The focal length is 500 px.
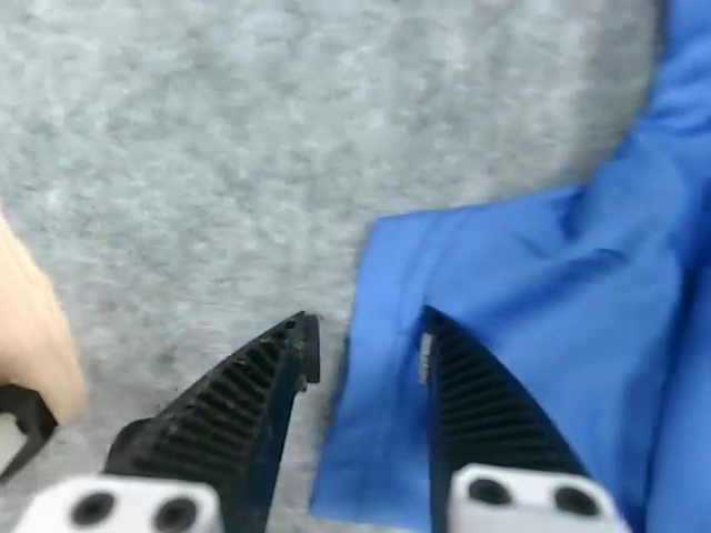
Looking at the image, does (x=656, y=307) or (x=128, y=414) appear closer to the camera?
(x=656, y=307)

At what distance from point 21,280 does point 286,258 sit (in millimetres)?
63

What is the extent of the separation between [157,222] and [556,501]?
9.1 cm

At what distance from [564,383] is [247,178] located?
8.5 cm

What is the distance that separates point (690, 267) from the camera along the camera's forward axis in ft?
0.34

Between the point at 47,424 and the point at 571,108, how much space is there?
148 millimetres

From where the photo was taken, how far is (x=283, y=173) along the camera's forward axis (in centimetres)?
10.3

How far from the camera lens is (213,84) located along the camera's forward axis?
0.10 meters

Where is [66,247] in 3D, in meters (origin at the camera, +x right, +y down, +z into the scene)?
(-0.064, -0.003, 0.114)

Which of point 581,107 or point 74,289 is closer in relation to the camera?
point 581,107

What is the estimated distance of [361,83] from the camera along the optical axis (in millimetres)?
95

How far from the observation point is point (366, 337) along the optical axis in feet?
0.39

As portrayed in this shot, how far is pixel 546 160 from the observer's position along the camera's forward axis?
0.10 meters

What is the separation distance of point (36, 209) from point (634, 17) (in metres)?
0.12

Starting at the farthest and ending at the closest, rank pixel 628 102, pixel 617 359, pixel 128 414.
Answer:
pixel 128 414 > pixel 617 359 > pixel 628 102

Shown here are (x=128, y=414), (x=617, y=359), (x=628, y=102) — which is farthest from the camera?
(x=128, y=414)

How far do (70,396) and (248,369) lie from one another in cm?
6.1

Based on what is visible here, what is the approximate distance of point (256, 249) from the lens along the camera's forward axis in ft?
0.36

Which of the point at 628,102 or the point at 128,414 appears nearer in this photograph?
the point at 628,102

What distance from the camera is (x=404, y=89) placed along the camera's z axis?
9.5 cm

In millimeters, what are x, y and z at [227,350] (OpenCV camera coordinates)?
(-30, 22, 124)

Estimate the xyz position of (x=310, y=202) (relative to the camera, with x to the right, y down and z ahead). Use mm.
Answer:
(-8, -12, 106)

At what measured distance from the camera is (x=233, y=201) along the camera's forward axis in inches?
4.19
